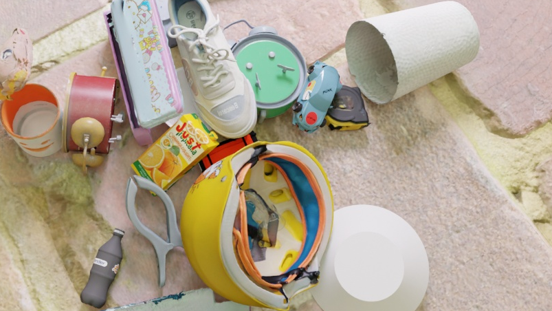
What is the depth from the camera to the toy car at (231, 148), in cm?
93.9
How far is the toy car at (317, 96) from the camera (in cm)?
93.4
